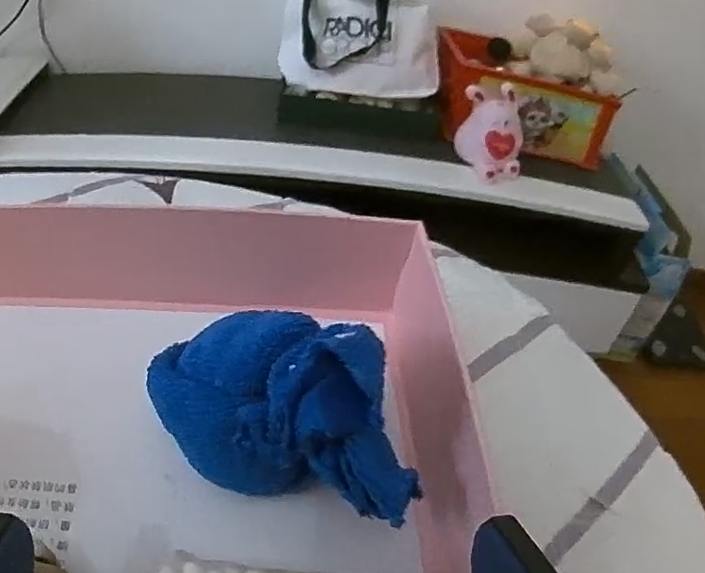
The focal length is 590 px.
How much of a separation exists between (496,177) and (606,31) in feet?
1.74

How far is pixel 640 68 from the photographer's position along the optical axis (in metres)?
1.21

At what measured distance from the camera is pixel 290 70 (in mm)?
1065

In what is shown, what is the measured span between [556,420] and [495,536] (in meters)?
0.13

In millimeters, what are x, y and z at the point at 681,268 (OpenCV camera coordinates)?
(716, -59, 1138)

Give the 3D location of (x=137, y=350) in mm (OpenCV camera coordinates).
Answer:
(-78, 23, 203)

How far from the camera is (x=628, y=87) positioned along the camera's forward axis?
1.24m

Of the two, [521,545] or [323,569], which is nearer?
[521,545]

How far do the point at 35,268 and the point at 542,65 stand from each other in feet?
3.50

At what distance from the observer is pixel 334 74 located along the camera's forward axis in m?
1.04

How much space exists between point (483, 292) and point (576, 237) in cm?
94.9

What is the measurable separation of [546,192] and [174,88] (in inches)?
29.05

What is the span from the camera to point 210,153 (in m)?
0.93

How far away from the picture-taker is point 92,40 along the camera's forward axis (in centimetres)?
110.5

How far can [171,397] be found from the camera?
0.16m

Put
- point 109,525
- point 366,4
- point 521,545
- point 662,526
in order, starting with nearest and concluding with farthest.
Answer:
point 521,545
point 109,525
point 662,526
point 366,4

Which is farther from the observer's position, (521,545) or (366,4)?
(366,4)

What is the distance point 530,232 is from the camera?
1101mm

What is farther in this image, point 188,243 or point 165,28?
point 165,28

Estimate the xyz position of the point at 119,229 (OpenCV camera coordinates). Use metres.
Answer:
(-0.082, -0.022, 0.199)

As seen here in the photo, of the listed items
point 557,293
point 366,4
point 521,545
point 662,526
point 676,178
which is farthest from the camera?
point 676,178

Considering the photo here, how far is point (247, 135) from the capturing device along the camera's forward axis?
0.99m

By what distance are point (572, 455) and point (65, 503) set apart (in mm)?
177
